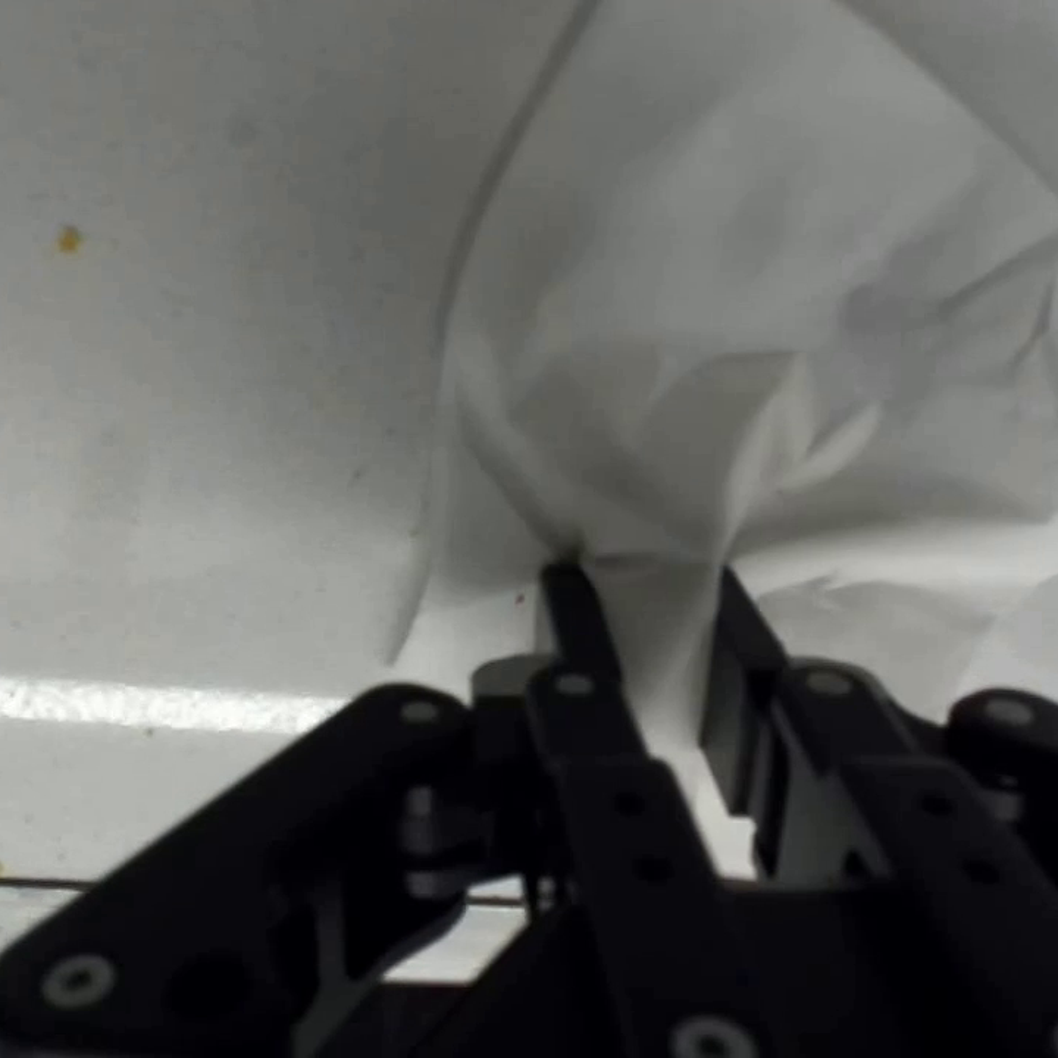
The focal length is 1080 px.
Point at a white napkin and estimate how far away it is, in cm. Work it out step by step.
Location: (819, 372)
Opposite edges: (478, 660), (1003, 146)
Apparent span = sqrt((1003 - 478)^2 + (660 - 146)^2) = 735 px
Actual span: about 10.8 cm
Distance = focal length * actual span / apparent span = 1080 * 10.8 / 735 = 15.9 cm
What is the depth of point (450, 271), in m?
0.15
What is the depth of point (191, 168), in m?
0.15
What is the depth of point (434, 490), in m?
0.17
